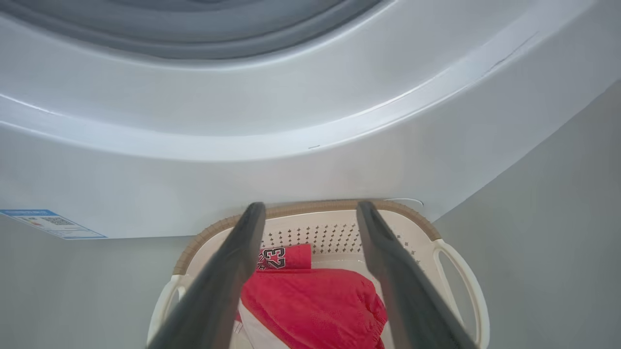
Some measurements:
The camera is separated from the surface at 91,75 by 5.5 in.
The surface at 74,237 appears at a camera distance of 13.9 in.
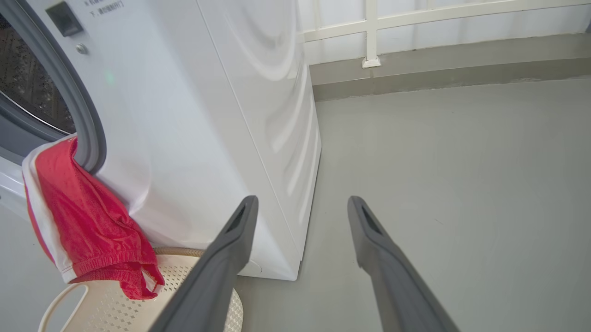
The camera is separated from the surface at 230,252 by 2.8 in.
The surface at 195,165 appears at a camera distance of 8.9 in.
